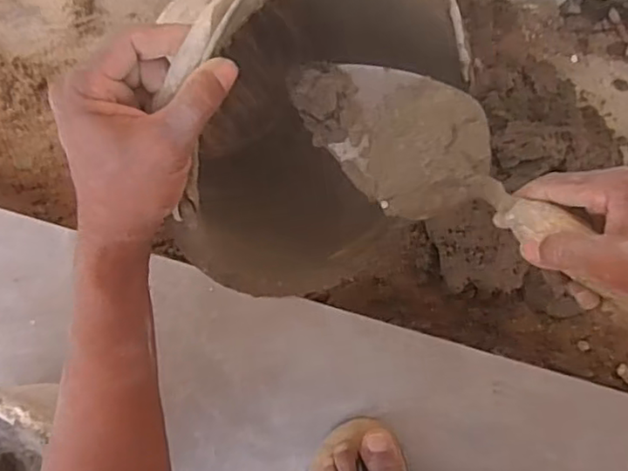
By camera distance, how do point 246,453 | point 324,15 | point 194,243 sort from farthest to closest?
point 246,453 → point 324,15 → point 194,243

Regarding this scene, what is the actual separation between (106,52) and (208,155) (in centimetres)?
27.2

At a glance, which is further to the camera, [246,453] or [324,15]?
[246,453]

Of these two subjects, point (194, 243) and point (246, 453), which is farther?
point (246, 453)

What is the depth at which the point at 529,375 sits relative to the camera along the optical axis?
0.592m

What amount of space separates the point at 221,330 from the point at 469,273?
25.4cm

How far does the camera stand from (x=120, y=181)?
0.338 meters

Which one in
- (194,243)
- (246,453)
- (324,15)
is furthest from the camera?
(246,453)

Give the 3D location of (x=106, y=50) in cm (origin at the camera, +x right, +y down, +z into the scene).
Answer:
(-10.7, -9.6, 32.8)

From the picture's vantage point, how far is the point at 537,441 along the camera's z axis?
59.0 centimetres

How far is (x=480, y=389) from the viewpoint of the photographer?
59.9cm

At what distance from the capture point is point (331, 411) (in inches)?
24.28

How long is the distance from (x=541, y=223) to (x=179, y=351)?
399 mm

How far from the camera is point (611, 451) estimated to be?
1.880 feet

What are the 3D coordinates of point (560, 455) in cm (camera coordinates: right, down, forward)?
(23.1, 20.6, 58.5)

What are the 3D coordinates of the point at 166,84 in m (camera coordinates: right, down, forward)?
(-0.082, -0.084, 0.351)

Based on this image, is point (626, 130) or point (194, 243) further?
point (626, 130)

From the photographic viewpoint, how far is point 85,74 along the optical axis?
0.326 meters

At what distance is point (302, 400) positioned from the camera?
0.622 metres

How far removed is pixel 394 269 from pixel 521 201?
0.897 ft

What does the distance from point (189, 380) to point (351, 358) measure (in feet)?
0.551

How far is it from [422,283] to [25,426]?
0.387 metres

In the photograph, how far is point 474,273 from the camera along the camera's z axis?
0.611m
